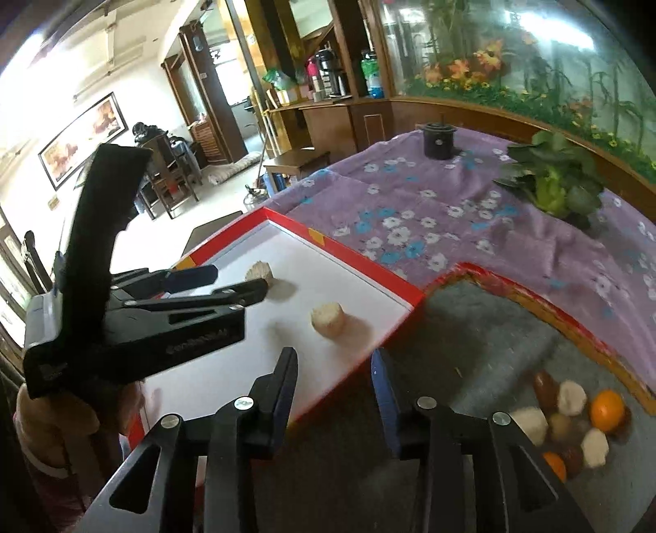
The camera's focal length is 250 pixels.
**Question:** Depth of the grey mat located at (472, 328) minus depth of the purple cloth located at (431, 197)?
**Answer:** -13.6 centimeters

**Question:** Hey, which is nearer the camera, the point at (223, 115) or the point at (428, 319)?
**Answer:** the point at (428, 319)

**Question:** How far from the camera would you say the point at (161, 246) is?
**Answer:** 209.0 centimeters

